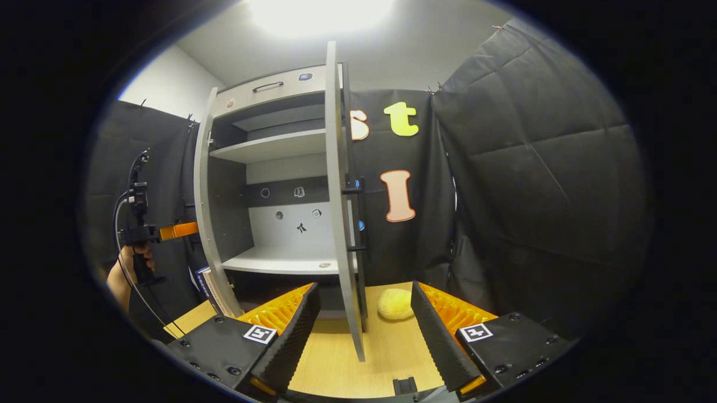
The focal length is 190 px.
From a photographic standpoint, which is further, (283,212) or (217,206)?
(283,212)

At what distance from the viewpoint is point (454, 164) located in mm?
911

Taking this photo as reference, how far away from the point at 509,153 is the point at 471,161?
10.02 inches

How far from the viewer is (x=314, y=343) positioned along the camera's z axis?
1.543ft

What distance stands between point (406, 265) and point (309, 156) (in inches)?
32.50

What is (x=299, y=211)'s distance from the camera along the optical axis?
0.739 meters

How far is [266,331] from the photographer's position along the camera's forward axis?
0.061m

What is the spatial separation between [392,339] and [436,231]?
697 millimetres

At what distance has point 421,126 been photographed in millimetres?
1015

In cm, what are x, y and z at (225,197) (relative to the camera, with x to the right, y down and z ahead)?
(-49.4, -2.0, 57.7)

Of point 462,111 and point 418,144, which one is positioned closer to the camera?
point 462,111

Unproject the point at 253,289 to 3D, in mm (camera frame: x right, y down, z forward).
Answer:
(-412, 378, 574)

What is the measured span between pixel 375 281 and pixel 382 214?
44.0 centimetres

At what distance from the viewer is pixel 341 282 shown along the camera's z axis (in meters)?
0.240

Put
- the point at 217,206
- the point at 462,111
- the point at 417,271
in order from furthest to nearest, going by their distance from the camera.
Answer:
the point at 417,271
the point at 462,111
the point at 217,206

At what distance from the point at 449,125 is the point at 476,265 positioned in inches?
33.69

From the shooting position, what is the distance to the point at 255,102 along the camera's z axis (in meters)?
0.420

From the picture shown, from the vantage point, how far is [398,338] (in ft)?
1.521

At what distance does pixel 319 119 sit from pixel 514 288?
1.125 m

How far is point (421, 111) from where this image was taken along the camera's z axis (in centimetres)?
101.9

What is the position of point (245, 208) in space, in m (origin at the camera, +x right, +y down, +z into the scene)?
(-0.488, 0.029, 0.708)

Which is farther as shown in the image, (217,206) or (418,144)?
(418,144)

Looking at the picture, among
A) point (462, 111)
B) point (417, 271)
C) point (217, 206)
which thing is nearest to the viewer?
point (217, 206)
